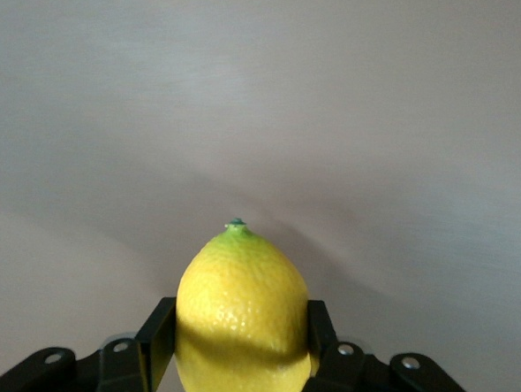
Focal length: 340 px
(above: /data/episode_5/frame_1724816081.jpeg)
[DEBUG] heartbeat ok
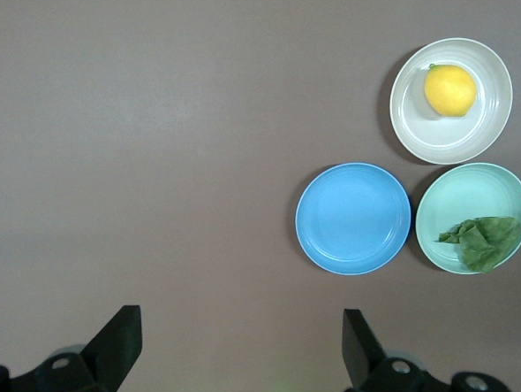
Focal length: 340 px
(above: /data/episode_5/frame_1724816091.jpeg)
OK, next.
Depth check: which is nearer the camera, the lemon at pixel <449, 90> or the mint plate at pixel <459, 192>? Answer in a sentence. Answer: Between the lemon at pixel <449, 90> and the mint plate at pixel <459, 192>, the one more in the foreground is the lemon.
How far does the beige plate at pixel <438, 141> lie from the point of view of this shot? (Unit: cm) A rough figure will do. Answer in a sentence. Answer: The range from the camera to the beige plate at pixel <438, 141> is 57 centimetres.
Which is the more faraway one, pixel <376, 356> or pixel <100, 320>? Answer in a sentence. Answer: Measured from the camera, the farther of pixel <376, 356> and pixel <100, 320> is pixel <100, 320>.
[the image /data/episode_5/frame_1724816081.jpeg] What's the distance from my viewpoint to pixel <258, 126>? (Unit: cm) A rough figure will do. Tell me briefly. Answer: The camera is separated from pixel <258, 126> by 20 centimetres.
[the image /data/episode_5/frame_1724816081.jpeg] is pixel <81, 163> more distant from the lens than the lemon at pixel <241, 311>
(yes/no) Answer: yes
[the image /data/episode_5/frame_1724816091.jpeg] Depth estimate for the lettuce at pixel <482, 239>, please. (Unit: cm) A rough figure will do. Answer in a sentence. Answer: Measured from the camera, the lettuce at pixel <482, 239> is 58 centimetres away.
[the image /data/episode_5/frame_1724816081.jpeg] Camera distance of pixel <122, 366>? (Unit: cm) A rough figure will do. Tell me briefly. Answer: Pixel <122, 366> lies at roughly 10 centimetres from the camera.
